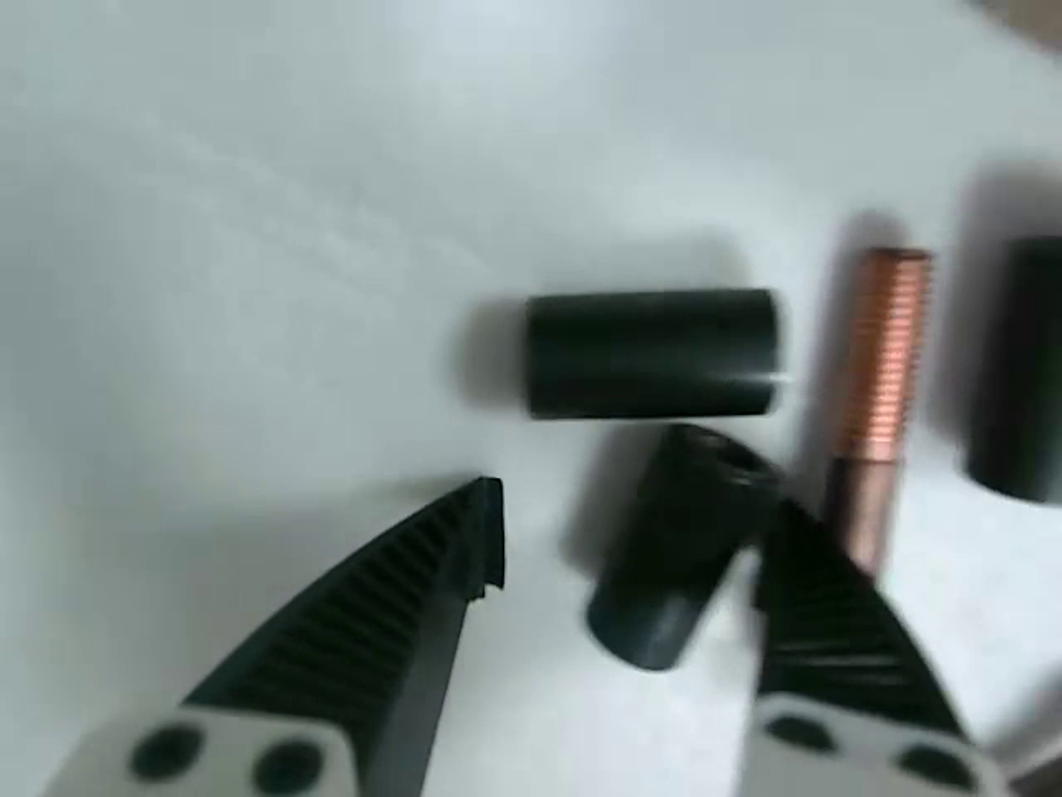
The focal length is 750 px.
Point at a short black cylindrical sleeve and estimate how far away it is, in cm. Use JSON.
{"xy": [679, 557], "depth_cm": 10.6}
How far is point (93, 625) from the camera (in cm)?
12.8
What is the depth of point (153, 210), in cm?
10.6
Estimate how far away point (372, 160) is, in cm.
10.2
